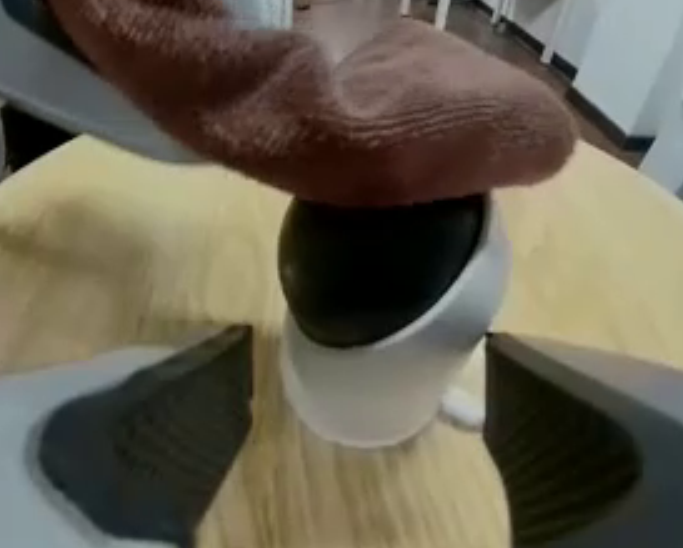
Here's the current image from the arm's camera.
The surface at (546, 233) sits 22.2 cm from the camera.
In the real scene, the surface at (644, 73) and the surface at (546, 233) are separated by 170.2 cm, point to point.
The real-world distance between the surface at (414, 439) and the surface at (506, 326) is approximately 7.3 cm.
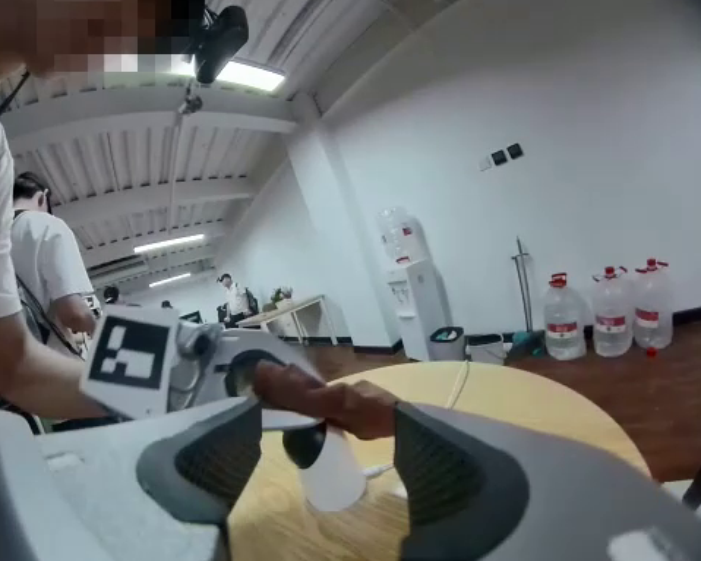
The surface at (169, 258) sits 405.7 cm from the camera.
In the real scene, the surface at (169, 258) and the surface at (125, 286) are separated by 130.8 cm, point to point.
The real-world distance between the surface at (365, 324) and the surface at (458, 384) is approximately 182.6 cm.
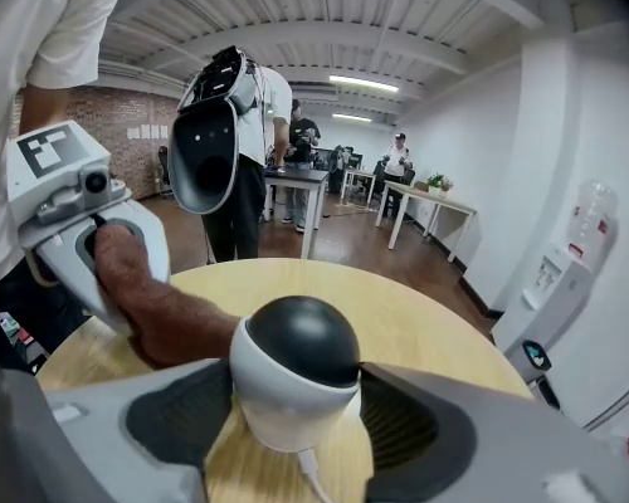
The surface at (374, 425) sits 6.8 cm from the camera.
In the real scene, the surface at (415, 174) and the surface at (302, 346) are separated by 442.6 cm, point to point.
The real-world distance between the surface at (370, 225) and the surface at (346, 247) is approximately 106.1 cm.
